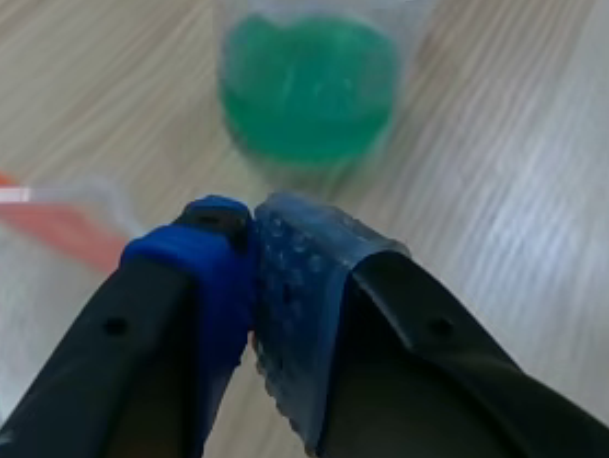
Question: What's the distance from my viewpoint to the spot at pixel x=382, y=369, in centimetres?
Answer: 9.6 cm

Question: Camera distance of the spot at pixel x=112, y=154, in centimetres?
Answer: 34.7 cm

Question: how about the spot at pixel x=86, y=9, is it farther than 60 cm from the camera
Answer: no

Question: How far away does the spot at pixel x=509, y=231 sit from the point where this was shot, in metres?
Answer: 0.347 m

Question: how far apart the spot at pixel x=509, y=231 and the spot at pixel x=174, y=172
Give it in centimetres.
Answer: 13.3 cm

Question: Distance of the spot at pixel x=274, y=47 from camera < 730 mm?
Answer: yes

